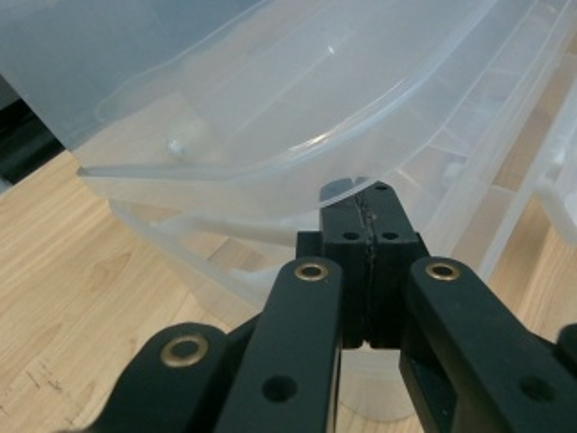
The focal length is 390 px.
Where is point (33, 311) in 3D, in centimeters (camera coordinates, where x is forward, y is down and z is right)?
(30.1, 6.9, -18.4)

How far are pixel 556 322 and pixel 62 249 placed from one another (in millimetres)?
364

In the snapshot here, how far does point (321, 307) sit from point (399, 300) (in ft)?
0.086

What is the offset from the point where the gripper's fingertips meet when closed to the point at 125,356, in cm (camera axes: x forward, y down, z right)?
(15.2, 8.8, -12.5)

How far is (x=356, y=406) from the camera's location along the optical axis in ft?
0.684

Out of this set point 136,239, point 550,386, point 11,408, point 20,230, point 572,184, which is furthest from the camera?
point 20,230

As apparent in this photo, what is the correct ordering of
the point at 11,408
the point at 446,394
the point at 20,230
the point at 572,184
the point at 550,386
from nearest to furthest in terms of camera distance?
the point at 550,386 < the point at 446,394 < the point at 572,184 < the point at 11,408 < the point at 20,230

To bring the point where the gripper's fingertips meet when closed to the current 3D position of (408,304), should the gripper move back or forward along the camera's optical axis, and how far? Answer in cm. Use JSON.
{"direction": "back", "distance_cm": 3.4}

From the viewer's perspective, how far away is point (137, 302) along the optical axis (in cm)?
28.7

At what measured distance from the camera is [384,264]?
84mm

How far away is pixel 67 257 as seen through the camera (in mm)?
330

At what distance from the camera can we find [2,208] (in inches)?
15.35

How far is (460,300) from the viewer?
0.065 metres

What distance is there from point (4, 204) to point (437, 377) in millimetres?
437

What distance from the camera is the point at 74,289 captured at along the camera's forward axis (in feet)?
1.006

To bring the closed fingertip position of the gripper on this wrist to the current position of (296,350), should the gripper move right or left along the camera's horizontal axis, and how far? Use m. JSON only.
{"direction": "left", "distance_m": 0.019}

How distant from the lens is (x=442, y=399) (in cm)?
6.7

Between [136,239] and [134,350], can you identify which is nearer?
[134,350]

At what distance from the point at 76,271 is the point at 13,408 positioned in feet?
0.322

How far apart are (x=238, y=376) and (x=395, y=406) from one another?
17.6 cm

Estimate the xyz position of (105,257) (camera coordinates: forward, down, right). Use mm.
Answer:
(322, 32, -143)

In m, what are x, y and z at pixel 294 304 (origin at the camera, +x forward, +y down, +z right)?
(0.068, 0.015, 0.001)

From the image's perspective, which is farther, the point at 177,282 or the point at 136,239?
the point at 136,239

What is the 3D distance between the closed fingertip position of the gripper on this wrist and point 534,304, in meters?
0.182

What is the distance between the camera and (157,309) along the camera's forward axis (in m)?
0.280

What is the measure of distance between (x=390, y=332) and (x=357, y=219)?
0.091 feet

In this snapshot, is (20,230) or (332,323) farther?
(20,230)
